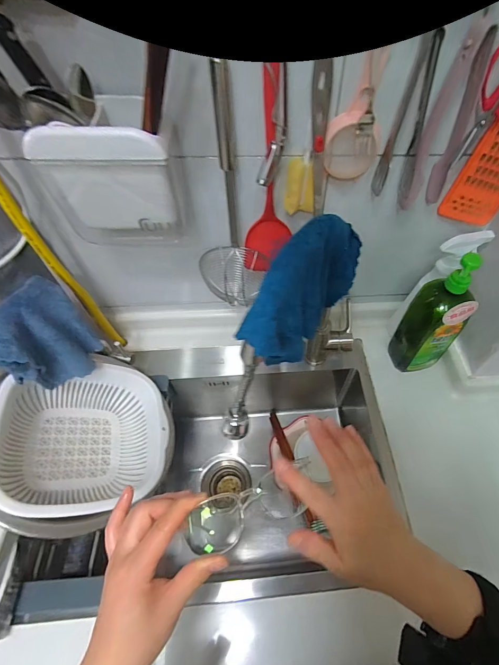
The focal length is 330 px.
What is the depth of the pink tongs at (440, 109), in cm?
44.3
